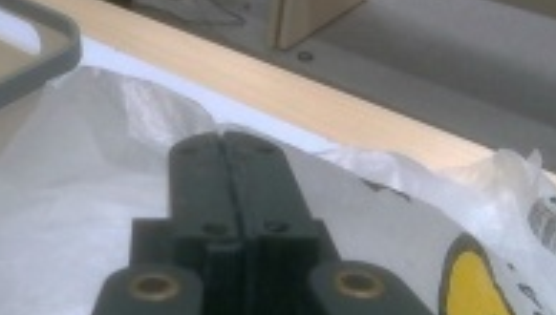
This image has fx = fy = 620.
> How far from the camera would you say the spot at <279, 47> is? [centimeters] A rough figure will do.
198 centimeters
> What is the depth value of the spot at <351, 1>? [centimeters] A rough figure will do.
225 centimeters
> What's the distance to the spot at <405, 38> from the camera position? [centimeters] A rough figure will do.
216 centimeters
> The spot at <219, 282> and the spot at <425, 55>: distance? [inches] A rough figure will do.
82 inches
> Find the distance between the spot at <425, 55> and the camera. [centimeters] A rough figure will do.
208 centimeters
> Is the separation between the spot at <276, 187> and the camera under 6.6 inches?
yes
